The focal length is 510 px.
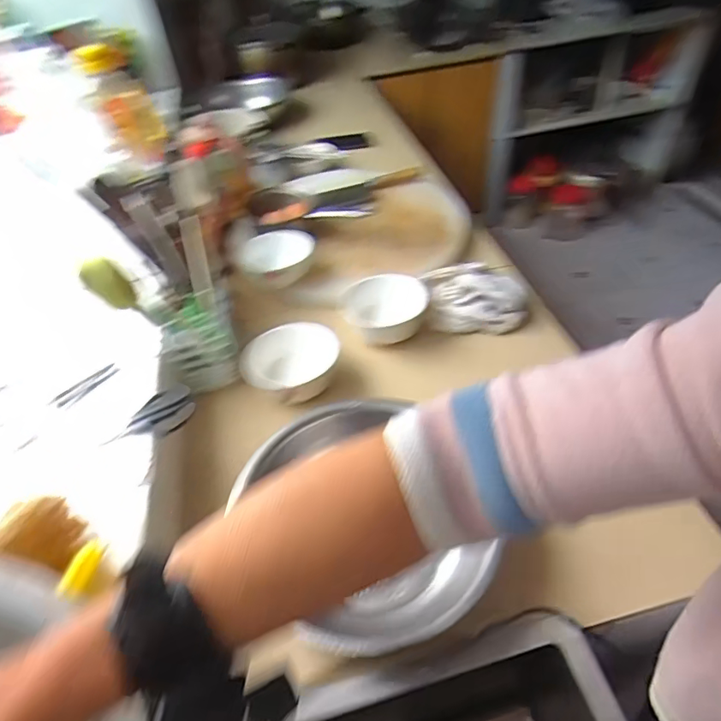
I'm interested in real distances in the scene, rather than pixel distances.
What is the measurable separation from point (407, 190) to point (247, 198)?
33.7cm

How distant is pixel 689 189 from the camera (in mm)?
2335

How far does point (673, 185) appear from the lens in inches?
92.18

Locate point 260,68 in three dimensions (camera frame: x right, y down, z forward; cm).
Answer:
(-33.1, -96.7, 169.6)

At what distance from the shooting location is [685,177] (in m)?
2.362

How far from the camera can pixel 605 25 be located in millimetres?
2165

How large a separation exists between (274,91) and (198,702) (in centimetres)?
168.4

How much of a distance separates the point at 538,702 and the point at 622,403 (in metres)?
0.582

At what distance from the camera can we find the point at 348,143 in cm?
135.2

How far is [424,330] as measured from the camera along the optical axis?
0.813 meters

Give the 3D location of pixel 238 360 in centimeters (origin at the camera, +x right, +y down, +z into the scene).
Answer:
(-17.6, 0.1, 73.6)

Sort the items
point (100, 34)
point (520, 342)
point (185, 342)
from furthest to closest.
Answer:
point (100, 34) > point (520, 342) > point (185, 342)

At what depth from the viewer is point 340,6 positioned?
2018 millimetres

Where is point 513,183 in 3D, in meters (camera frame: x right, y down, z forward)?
(0.649, -0.750, 2.170)

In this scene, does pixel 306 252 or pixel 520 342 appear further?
pixel 306 252

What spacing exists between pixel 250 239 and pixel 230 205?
0.789ft

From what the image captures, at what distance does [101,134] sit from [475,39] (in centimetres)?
139.8

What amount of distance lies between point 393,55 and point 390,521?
230.7 centimetres

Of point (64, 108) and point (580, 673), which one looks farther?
point (64, 108)

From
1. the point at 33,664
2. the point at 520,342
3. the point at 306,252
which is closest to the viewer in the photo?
the point at 33,664

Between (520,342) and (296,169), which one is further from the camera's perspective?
(296,169)

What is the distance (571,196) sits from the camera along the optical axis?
2217 mm

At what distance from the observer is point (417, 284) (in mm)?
833
